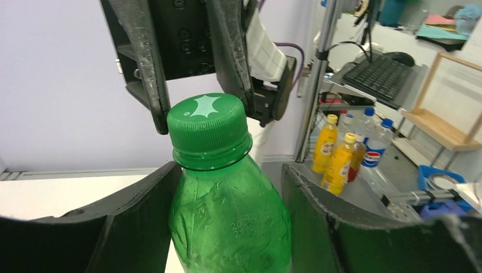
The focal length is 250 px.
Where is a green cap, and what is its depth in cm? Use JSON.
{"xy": [211, 139], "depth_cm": 9.0}
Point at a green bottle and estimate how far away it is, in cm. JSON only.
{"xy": [229, 224], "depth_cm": 9.7}
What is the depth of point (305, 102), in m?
0.823
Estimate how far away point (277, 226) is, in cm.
10.3
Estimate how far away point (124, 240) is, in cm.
7.8
